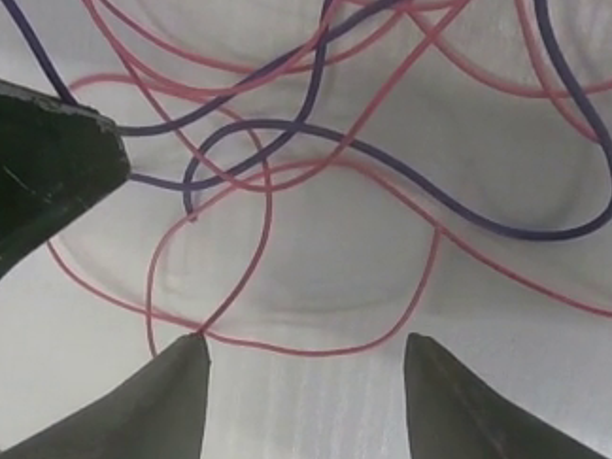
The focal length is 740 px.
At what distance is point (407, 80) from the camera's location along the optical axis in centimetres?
15.3

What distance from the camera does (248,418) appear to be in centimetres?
19.3

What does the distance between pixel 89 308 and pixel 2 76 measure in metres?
0.07

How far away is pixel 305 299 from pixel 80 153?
6.8 centimetres

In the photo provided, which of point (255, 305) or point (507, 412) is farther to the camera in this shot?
point (255, 305)

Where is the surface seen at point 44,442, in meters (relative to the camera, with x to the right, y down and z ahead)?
(-0.032, 0.026, 0.090)

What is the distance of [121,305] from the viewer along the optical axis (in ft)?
0.65

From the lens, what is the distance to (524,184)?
5.88 inches

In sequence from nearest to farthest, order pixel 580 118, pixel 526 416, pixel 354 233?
pixel 526 416 < pixel 580 118 < pixel 354 233

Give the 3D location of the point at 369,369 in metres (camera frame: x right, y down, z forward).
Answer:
(0.015, 0.033, 0.175)

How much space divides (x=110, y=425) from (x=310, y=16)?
9.7 centimetres

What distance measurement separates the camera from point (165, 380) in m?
0.11

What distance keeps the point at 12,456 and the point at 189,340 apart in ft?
0.18

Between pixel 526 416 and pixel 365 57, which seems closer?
pixel 526 416

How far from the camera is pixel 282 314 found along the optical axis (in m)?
0.18

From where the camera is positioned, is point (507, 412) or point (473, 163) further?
point (473, 163)

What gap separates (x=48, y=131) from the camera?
4.88 inches

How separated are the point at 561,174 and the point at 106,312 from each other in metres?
0.12

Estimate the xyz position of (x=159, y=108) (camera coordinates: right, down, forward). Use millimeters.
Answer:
(-35, -29, 177)

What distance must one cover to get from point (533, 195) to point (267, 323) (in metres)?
0.07

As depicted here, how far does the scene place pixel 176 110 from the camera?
17.6cm

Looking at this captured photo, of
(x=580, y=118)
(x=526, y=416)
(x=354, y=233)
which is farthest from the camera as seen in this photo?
(x=354, y=233)

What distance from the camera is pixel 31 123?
122 mm
